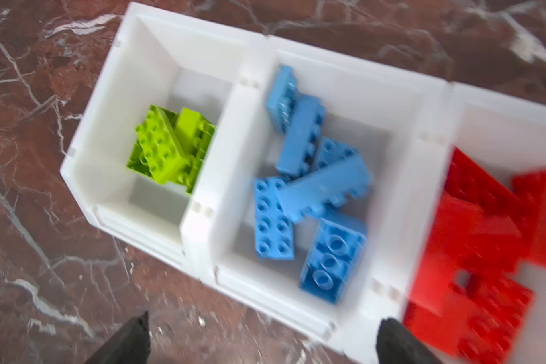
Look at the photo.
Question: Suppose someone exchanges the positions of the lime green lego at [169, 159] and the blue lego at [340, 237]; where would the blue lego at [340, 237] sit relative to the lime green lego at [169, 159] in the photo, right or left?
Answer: left

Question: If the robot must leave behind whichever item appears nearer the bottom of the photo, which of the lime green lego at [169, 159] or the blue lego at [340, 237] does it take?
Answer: the lime green lego

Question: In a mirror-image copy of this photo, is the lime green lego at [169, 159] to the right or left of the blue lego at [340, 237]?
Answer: right

